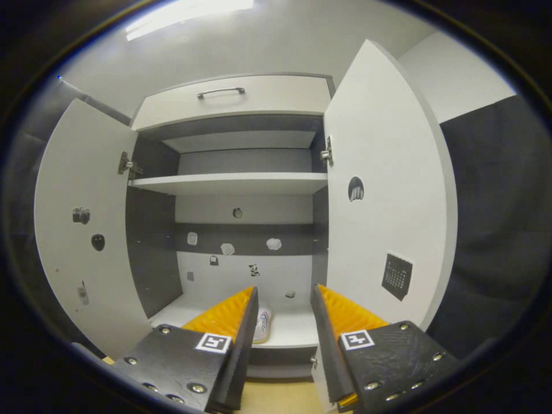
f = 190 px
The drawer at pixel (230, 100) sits 33.8 cm from the camera.
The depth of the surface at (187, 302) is 51.7 cm.
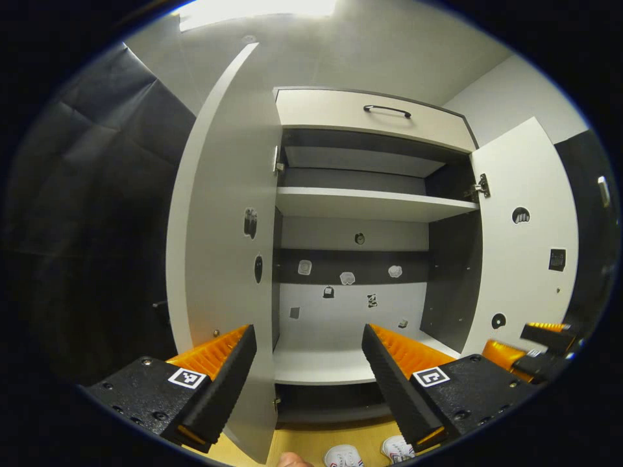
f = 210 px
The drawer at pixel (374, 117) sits 40.1 cm from the camera.
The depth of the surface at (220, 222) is 15.3 cm.
